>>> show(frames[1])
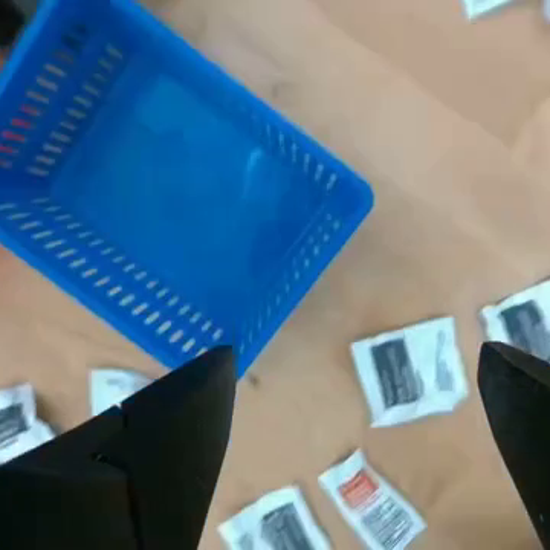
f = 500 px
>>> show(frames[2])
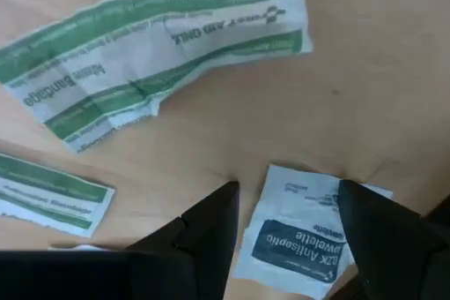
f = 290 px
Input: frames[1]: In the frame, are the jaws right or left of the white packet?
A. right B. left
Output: B.
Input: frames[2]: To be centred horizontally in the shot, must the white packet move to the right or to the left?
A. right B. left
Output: B.
